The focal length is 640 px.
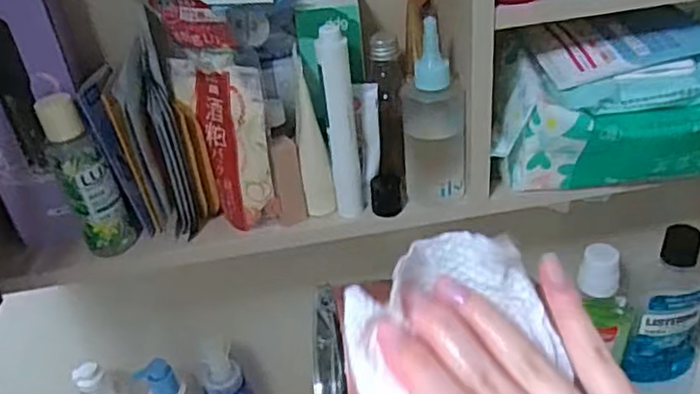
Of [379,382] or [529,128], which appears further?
[529,128]

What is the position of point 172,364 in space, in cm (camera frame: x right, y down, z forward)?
(-19.7, 18.6, 71.5)

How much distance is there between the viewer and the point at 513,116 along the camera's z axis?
51.2cm

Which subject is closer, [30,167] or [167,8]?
[167,8]

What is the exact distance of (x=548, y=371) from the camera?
8.43 inches

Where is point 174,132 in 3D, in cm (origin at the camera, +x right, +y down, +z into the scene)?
(-13.9, -5.1, 50.8)

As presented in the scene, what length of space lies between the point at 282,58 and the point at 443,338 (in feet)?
1.190

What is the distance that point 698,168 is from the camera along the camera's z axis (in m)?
0.532

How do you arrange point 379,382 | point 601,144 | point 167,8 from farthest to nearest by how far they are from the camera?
point 601,144 > point 167,8 > point 379,382

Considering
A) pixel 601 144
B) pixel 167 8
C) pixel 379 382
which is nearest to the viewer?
pixel 379 382

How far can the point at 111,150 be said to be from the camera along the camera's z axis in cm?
50.2

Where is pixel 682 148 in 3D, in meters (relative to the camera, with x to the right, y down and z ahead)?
(0.261, -0.038, 0.507)

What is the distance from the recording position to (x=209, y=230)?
552mm

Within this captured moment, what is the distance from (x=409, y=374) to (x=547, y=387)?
0.045m

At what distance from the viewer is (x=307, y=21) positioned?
1.588 ft

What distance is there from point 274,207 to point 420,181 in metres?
0.125

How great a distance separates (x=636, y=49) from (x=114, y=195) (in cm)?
42.8

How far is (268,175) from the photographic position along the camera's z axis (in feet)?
1.662

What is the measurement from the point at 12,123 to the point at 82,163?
0.215ft

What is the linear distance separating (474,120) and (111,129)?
28.1 cm

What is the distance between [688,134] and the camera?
19.41 inches

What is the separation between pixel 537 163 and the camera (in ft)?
1.708
